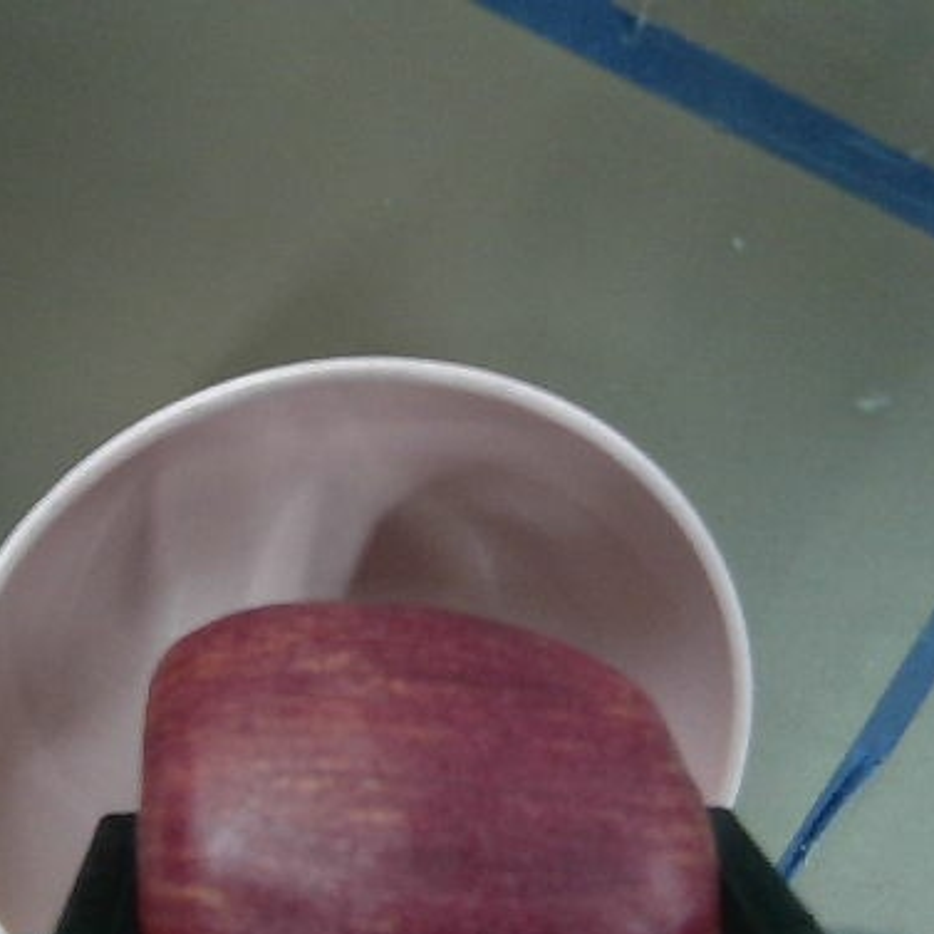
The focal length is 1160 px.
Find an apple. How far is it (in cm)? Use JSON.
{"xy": [427, 860], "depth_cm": 11.9}
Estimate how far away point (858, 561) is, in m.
0.231
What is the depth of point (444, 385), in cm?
18.5
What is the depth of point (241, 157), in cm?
18.8
